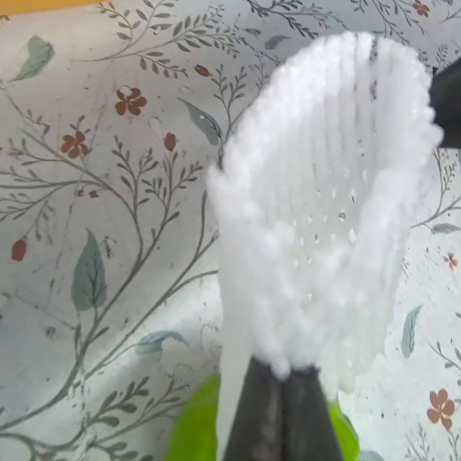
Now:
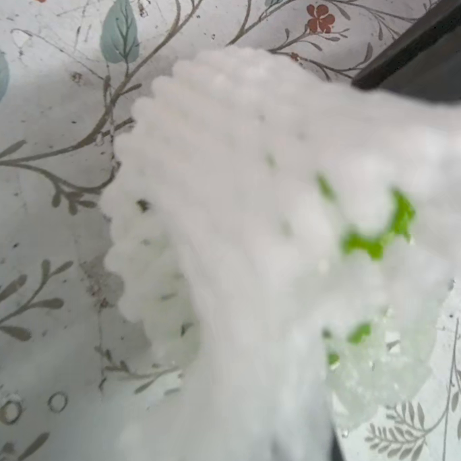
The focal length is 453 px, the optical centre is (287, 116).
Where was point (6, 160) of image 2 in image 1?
out of view
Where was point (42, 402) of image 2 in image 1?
out of view
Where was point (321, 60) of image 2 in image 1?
hidden
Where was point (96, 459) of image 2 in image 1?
out of view
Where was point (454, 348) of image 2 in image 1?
out of view
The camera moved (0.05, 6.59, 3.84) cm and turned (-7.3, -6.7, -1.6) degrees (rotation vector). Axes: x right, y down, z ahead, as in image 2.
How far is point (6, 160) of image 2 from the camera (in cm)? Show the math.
Same point in image 1: out of view, so can't triangulate
Estimated depth ≈ 14.2 cm
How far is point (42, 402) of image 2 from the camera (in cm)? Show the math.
Same point in image 1: out of view, so can't triangulate
Estimated depth ≈ 12.6 cm
